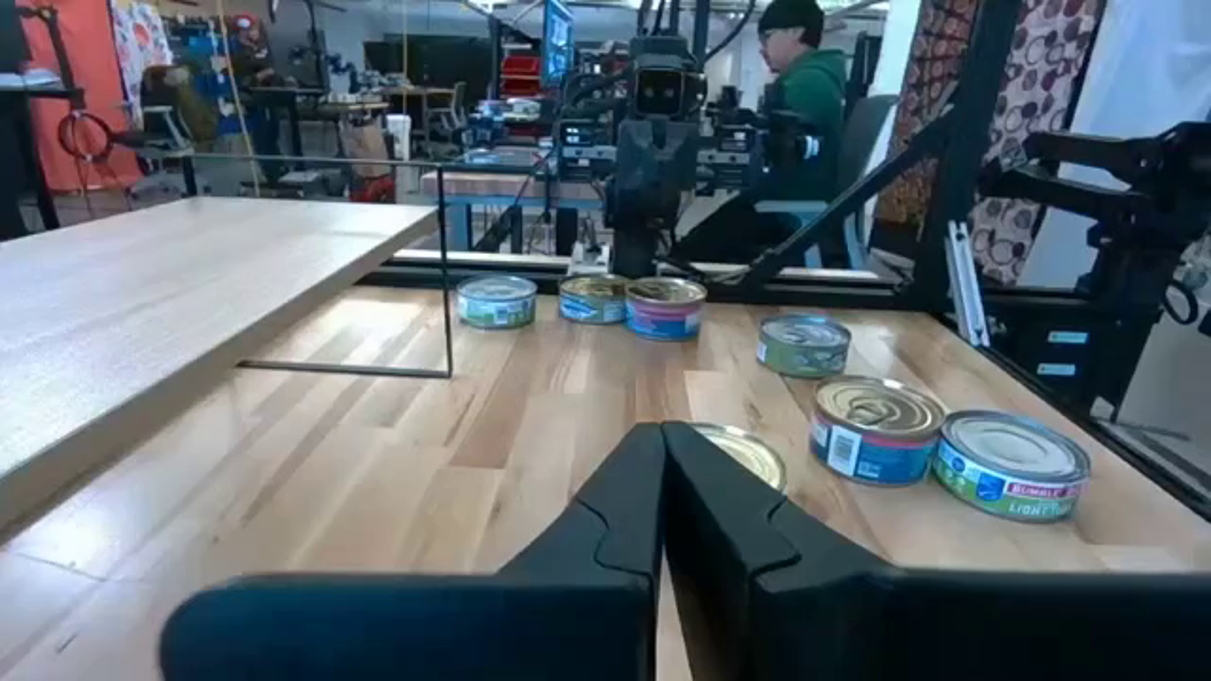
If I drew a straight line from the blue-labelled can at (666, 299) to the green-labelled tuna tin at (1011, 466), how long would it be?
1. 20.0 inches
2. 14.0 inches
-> 2. 14.0 inches
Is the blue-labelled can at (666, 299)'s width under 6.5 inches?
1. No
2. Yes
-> 2. Yes
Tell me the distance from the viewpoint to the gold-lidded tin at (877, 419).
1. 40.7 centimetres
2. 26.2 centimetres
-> 1. 40.7 centimetres
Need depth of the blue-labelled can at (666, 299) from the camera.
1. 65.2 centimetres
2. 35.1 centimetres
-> 1. 65.2 centimetres
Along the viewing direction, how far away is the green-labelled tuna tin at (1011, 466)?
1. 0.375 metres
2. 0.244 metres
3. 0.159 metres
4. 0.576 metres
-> 1. 0.375 metres
